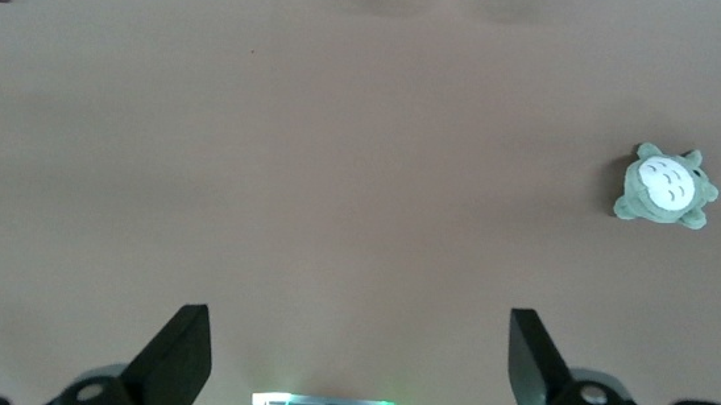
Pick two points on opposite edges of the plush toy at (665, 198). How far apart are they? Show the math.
Physical size ~ 7.4 cm
Endpoints: (662, 222), (673, 155)
Size in the image = sqrt((673 - 662)**2 + (222 - 155)**2) = 68 px
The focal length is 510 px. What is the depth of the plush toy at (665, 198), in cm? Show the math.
Depth = focal length * physical size / size in the image = 510 * 7.4 / 68 = 55.5 cm
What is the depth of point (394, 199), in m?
0.62
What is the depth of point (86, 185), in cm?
61.3
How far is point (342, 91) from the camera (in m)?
0.58
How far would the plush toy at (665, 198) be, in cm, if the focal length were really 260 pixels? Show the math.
Depth = focal length * physical size / size in the image = 260 * 7.4 / 68 = 28.3 cm
